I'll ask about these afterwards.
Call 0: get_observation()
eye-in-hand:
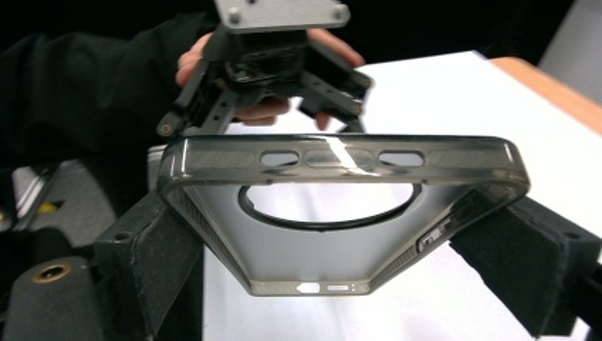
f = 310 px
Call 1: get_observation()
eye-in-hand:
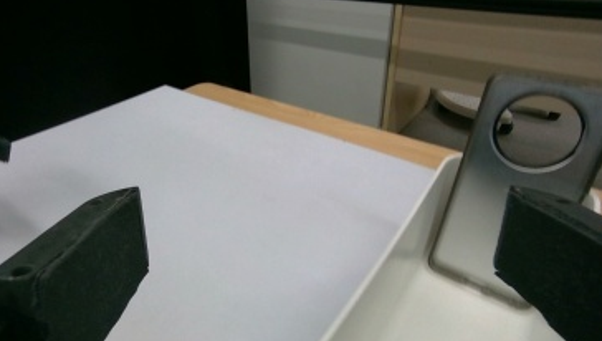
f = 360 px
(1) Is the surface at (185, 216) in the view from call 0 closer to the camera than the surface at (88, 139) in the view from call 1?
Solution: yes
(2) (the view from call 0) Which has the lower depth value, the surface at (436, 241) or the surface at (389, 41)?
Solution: surface at (436, 241)
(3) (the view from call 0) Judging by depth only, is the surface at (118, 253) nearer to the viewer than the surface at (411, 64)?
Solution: yes
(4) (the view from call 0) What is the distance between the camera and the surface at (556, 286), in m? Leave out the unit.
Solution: 0.06
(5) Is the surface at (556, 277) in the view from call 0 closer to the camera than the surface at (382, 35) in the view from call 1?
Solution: yes
